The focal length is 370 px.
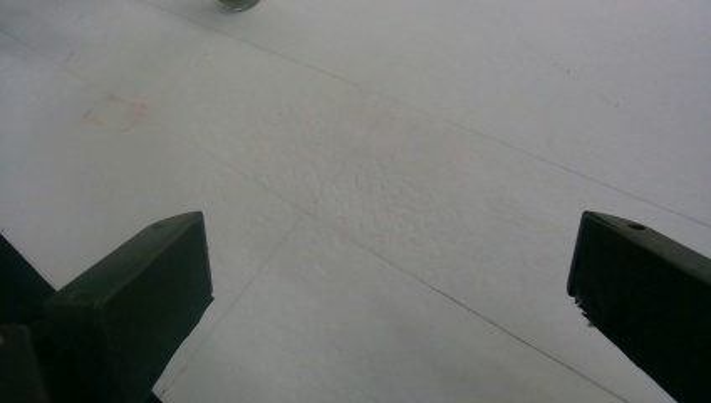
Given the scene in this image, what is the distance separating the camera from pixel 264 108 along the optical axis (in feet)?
0.792

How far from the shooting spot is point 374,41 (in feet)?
0.855

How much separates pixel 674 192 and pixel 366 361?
6.83 inches

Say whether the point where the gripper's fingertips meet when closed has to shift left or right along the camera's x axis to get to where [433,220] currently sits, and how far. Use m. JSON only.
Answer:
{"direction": "right", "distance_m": 0.032}

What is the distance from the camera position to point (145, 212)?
213 millimetres

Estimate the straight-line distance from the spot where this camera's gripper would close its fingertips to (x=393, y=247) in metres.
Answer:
0.074

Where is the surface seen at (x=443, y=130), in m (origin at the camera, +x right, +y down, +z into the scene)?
(0.052, -0.042, 0.216)

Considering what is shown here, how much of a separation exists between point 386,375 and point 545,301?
0.258ft

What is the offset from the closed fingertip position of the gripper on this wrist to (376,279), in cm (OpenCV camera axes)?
(0.2, 3.2, 6.5)

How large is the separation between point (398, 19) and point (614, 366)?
247mm

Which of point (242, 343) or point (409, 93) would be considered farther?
point (409, 93)

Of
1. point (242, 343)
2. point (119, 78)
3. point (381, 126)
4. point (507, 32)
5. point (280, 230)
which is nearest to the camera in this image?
point (242, 343)

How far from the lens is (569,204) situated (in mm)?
184

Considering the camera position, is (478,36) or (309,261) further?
(478,36)

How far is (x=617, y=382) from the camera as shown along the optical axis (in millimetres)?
146

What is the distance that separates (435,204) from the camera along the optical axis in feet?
0.633

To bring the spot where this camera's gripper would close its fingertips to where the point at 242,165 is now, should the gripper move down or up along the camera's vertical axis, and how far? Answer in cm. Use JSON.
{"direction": "up", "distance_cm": 2.8}

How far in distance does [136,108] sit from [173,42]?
0.226 ft

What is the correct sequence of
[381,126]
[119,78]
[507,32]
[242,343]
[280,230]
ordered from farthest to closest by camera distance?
[119,78] → [507,32] → [381,126] → [280,230] → [242,343]

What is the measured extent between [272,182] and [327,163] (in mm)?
34

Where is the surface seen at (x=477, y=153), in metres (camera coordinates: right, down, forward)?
(0.069, -0.027, 0.205)

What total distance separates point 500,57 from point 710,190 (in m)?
0.133

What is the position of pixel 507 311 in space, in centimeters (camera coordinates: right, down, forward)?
(6.9, 5.0, 16.3)

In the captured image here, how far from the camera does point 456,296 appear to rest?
169mm

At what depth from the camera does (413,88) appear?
23.4cm

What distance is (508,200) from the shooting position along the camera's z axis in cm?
18.9

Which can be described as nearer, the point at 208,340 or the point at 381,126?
the point at 208,340
